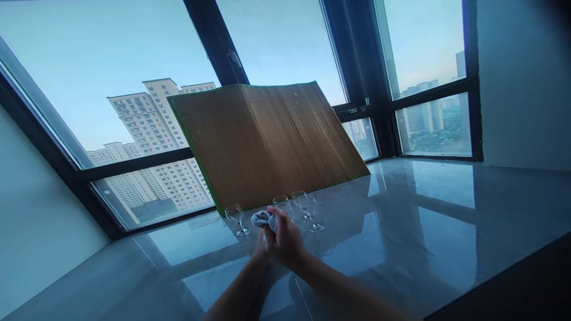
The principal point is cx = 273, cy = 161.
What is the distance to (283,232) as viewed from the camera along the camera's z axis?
0.28 metres

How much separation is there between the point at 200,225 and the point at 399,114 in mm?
1523

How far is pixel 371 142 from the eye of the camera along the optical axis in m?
1.02

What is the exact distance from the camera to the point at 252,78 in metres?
0.84

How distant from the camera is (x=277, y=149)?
71.9 cm

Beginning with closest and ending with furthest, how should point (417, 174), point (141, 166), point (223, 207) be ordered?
point (223, 207) < point (141, 166) < point (417, 174)

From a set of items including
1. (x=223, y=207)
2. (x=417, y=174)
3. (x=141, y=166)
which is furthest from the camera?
(x=417, y=174)

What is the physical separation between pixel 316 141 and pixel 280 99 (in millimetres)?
381

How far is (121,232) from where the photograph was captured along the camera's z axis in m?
0.77

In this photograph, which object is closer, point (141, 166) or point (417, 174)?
point (141, 166)

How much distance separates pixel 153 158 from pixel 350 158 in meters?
1.11

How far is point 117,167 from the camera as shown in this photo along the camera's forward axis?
28.60 inches

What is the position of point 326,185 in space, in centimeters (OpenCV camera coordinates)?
(28.5, 17.4, 74.6)

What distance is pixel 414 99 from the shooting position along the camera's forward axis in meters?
0.81

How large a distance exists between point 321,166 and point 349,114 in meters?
0.48

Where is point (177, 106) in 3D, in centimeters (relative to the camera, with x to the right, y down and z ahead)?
(-48.1, -36.2, 68.8)

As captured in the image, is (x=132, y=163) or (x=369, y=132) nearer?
(x=132, y=163)

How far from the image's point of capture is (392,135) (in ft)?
3.08

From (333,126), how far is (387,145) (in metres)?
0.49

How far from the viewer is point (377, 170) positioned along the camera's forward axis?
3.539ft

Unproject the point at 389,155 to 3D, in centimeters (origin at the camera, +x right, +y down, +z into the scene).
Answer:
(84.9, -5.5, 101.6)

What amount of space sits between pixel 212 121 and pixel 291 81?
587 mm

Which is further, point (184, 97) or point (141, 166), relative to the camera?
point (141, 166)
